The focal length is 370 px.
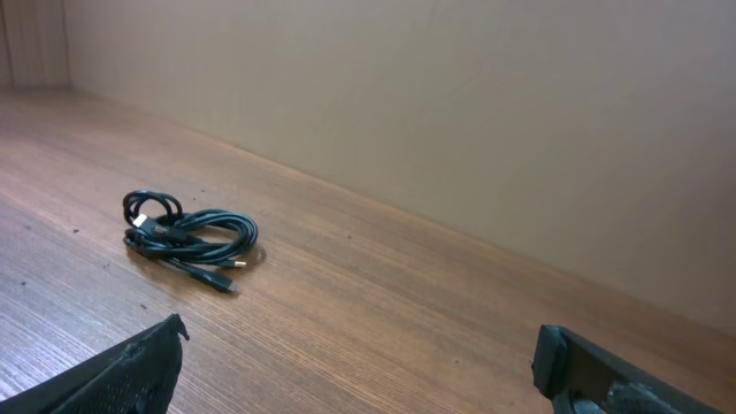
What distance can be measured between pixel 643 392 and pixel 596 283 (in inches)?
23.55

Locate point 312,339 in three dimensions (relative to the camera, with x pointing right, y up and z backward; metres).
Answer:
(-0.048, -0.123, -0.343)

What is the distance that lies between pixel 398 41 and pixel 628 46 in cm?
30.7

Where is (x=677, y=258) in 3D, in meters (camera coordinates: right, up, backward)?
(0.441, -0.073, -0.519)

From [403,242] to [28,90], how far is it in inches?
33.74

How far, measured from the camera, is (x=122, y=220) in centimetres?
44.3

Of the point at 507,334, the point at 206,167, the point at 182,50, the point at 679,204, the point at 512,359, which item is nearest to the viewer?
the point at 512,359

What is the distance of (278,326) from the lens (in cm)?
34.8

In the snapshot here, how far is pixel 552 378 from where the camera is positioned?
0.296ft

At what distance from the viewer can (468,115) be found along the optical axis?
1.871 feet

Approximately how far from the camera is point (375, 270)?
46.8 centimetres

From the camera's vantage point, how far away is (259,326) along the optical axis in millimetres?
343

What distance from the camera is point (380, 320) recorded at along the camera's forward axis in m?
0.39

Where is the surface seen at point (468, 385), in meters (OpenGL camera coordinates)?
(0.094, -0.163, -0.335)

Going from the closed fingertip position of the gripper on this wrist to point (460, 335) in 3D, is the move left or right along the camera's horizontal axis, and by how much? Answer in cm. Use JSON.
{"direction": "right", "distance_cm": 10.2}

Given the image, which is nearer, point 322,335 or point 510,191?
point 322,335

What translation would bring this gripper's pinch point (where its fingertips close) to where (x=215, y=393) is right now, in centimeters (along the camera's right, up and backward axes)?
(-11.0, -10.5, -18.0)

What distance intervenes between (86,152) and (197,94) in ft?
0.81

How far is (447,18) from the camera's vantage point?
1.771 feet

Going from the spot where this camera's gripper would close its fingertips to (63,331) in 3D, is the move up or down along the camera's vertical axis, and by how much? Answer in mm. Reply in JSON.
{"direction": "down", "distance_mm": 65}

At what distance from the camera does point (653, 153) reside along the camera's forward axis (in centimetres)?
49.3

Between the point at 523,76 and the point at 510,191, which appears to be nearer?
the point at 523,76

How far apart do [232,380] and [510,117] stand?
1.603 ft

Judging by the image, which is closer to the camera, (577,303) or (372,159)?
(577,303)

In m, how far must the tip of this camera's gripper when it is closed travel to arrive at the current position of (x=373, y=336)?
0.29

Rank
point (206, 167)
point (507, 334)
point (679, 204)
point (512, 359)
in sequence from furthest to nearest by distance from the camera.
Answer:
point (206, 167) → point (679, 204) → point (507, 334) → point (512, 359)

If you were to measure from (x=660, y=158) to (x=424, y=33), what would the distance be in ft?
1.20
